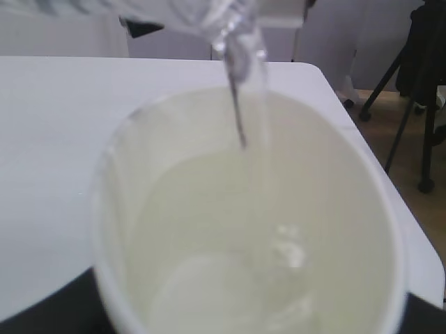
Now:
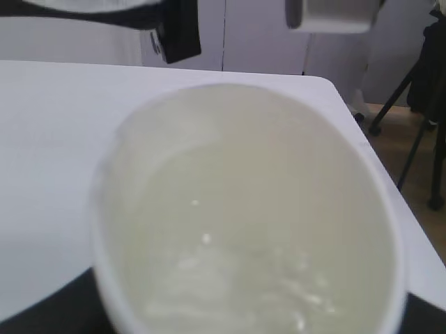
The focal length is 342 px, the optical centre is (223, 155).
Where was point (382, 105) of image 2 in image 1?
[371, 91]
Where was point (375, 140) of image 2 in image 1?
[365, 126]
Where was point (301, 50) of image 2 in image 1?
[290, 37]
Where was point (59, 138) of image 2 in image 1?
[47, 133]
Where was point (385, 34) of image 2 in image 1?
[373, 19]
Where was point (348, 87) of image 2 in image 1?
[337, 73]
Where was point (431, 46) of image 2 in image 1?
[419, 31]
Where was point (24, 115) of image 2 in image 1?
[10, 111]
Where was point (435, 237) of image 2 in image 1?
[425, 219]
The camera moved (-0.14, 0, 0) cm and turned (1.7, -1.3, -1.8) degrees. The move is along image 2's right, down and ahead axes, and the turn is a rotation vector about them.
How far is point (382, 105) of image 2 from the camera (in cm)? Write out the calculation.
In image 1: (371, 91)
Lens distortion: small
Corrected for the turn = (371, 91) rotated by (-1.7, 1.3, 1.8) degrees = (381, 106)
Shift in x = 381 − 382 = -1 px, too small to triangulate
Depth by eye ≈ 222.4 cm
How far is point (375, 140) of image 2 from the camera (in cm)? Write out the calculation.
In image 1: (365, 126)
Lens distortion: small
Corrected for the turn = (365, 126) rotated by (-1.7, 1.3, 1.8) degrees = (375, 141)
Shift in y = 141 − 140 = 1 px, too small to triangulate
Depth by eye ≈ 199.5 cm
